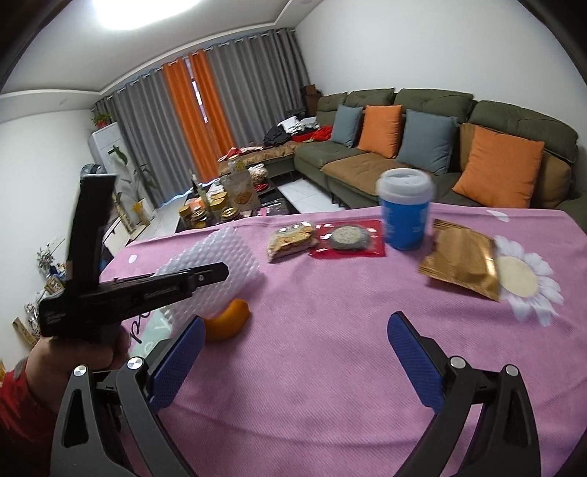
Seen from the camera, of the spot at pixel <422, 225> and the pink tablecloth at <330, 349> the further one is the spot at pixel <422, 225>.
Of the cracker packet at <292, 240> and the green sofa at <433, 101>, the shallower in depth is the cracker packet.
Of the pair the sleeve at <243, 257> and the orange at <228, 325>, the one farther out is the sleeve.
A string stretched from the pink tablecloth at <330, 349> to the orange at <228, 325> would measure 0.089 m.
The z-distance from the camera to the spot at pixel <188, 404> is 0.140 m.
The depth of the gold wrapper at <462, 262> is 0.169 m.
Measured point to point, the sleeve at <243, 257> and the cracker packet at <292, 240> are 0.062 m apart.
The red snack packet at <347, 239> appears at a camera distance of 0.252 m.
